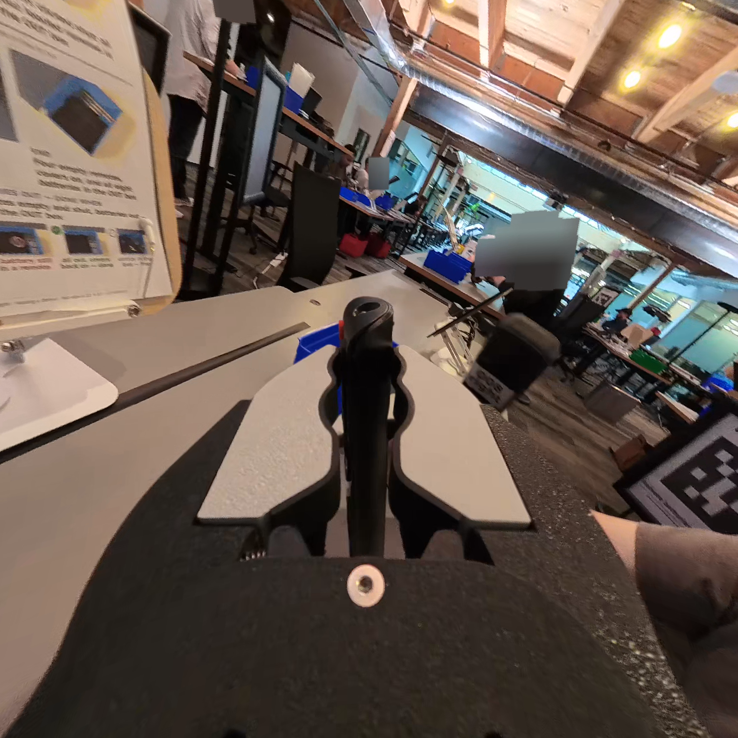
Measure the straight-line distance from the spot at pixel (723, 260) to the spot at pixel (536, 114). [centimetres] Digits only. 366.5
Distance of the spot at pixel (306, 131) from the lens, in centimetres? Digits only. 232.7
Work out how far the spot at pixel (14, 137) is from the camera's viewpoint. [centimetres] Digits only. 21.6
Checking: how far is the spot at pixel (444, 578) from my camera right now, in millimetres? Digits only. 50
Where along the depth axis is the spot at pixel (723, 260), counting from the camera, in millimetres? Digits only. 4784
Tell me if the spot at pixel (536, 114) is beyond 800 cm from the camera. no
